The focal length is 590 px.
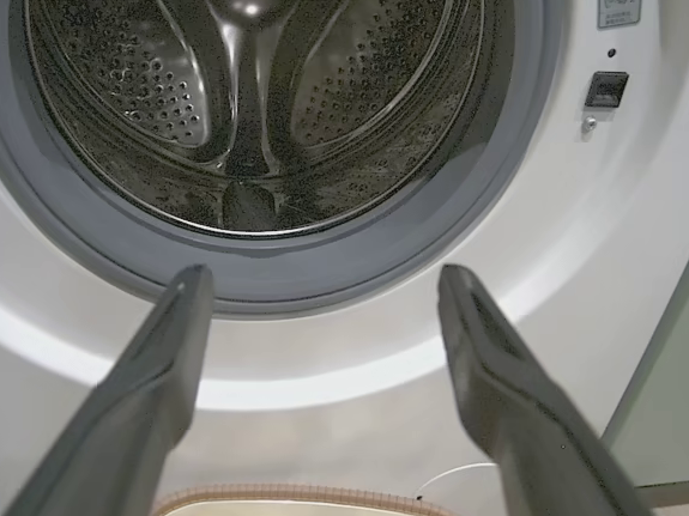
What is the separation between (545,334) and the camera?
44.0cm

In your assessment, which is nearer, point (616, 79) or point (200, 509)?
point (616, 79)

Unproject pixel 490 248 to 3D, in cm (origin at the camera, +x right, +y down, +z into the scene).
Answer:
(9.9, -0.7, 41.0)

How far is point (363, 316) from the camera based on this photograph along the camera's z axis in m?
0.435

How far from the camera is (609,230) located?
387 mm

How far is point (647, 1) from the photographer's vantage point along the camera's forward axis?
31.3 centimetres

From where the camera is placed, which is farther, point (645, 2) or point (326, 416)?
point (326, 416)

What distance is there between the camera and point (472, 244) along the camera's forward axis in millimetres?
406

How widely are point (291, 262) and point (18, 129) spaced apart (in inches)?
7.70

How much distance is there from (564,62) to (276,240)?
0.233 m

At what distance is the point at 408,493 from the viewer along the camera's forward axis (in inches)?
21.68

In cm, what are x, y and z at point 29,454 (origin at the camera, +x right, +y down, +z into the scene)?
(-23.9, 14.9, 45.3)

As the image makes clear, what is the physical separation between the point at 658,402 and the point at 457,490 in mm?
189

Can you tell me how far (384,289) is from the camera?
1.392ft

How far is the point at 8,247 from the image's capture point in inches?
14.09

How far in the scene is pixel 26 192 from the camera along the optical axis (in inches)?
13.23

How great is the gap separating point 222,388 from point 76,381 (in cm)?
10.3

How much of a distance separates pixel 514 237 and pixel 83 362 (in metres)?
0.309

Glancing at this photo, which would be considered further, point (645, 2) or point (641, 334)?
point (641, 334)

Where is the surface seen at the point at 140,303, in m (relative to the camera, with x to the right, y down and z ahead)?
(-0.138, 0.031, 0.400)

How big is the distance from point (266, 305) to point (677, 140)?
0.919 ft
